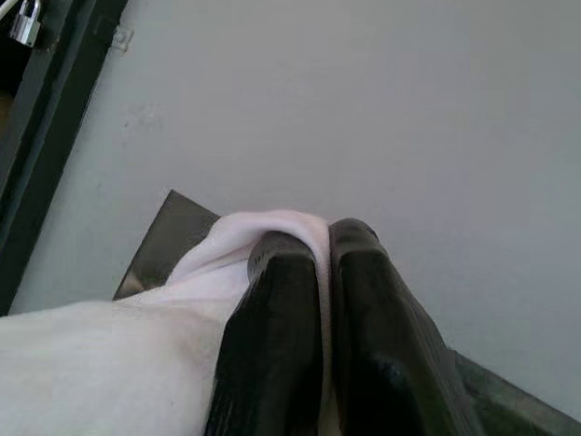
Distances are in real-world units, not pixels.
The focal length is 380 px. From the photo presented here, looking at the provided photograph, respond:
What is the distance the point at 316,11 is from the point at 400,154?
0.218 m

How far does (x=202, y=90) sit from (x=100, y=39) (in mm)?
204

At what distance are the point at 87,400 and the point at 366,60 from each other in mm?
474

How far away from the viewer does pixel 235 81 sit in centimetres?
52.0

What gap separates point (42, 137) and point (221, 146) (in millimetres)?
299

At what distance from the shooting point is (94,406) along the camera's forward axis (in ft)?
0.207

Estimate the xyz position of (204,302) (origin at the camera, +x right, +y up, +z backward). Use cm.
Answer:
(-2.4, -2.3, -10.6)

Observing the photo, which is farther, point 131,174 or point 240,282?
point 131,174

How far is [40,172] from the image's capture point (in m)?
0.604

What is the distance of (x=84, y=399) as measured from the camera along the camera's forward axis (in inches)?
2.53

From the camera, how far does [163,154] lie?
0.555 metres

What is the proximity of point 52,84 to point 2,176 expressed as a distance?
0.164m

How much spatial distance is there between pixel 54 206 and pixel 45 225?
0.037 metres

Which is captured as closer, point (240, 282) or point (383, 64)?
point (240, 282)

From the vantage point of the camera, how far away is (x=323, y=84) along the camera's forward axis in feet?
1.573

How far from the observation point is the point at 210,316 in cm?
9.8

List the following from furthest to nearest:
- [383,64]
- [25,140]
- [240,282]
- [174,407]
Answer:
[25,140], [383,64], [240,282], [174,407]

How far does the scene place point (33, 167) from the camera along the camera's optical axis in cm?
59.2

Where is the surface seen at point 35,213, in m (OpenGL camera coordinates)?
(-0.424, 0.008, -0.627)

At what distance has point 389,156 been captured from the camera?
1.495 feet

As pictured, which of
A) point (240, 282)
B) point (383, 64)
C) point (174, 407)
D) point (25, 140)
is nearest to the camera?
point (174, 407)

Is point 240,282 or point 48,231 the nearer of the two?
point 240,282

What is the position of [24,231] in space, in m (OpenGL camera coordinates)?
(-0.442, -0.022, -0.627)
